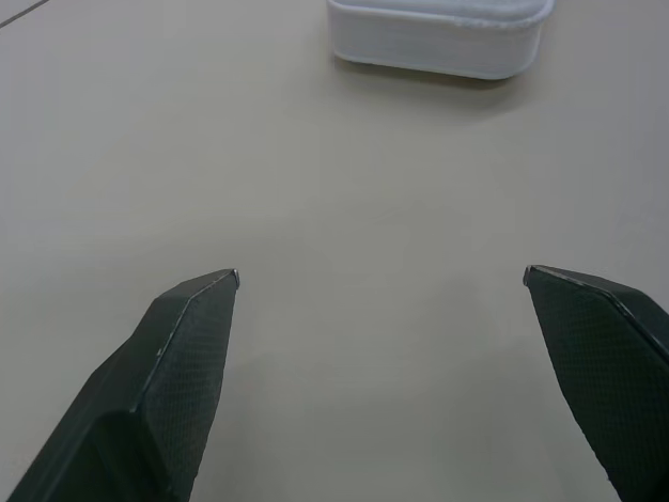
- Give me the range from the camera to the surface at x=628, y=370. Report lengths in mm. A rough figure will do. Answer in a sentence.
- From the viewpoint of this photo, the surface at x=628, y=370 is 65 mm away.
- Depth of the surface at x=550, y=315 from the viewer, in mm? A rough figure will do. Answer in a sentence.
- The distance between the lens and the surface at x=550, y=315 is 88 mm.
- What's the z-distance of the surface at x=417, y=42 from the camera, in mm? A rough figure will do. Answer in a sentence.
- Measured from the camera, the surface at x=417, y=42 is 152 mm away.
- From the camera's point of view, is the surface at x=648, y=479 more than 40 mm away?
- Yes.
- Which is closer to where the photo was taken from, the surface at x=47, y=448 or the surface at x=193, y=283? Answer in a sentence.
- Depth-wise, of the surface at x=47, y=448 and the surface at x=193, y=283, the nearer is the surface at x=47, y=448.
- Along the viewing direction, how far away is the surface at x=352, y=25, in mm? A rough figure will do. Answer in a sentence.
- The camera is separated from the surface at x=352, y=25 by 155 mm.
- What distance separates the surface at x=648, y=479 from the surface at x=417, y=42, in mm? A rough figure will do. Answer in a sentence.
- Taking depth into account, the surface at x=648, y=479 and the surface at x=417, y=42 are 143 mm apart.
